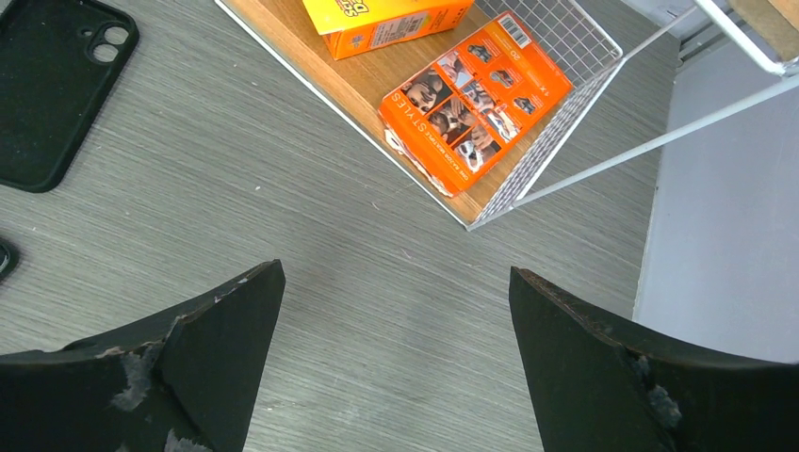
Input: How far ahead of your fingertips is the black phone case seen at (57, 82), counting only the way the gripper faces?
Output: 18.4 centimeters
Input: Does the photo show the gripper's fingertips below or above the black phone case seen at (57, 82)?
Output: below
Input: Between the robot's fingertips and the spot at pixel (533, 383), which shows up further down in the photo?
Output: the spot at pixel (533, 383)
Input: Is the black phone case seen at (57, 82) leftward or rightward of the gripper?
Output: left
